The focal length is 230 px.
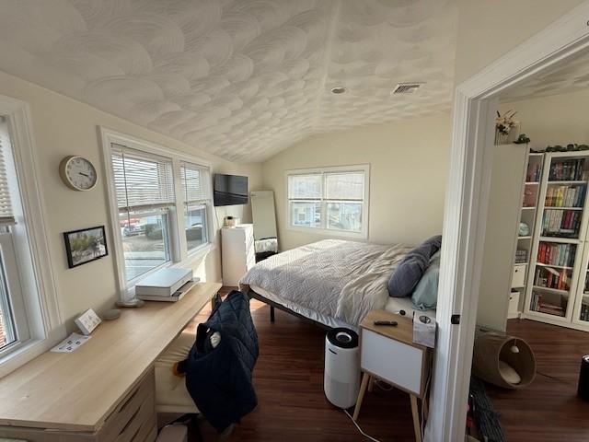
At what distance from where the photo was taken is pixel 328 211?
14.2 ft

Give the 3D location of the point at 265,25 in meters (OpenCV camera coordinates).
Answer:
(-0.17, -1.15, 1.37)

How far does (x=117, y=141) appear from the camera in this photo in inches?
70.4

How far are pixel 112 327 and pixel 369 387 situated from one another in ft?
6.30

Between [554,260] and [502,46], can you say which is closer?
[502,46]

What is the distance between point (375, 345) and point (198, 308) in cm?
129

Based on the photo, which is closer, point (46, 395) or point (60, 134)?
point (46, 395)

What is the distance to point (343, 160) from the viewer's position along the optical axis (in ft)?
13.1

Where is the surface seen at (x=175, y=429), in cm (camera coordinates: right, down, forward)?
(-67, 117, 131)

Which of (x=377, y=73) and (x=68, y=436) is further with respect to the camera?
(x=377, y=73)

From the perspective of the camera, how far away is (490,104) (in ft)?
3.46

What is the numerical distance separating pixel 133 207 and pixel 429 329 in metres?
2.36

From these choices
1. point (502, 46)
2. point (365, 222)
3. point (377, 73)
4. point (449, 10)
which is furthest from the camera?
point (365, 222)

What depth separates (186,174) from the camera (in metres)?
2.85

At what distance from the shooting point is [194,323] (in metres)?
2.78

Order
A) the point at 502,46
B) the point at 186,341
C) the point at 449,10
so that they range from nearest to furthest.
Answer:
the point at 502,46
the point at 449,10
the point at 186,341

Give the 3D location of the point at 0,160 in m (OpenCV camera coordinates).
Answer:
(-1.42, -0.29, 1.13)

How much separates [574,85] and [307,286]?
10.7ft

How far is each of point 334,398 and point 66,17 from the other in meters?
2.54

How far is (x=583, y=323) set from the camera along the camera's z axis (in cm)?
247

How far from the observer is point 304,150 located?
436 cm

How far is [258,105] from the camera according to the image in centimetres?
235

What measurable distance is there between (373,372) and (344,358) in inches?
7.7
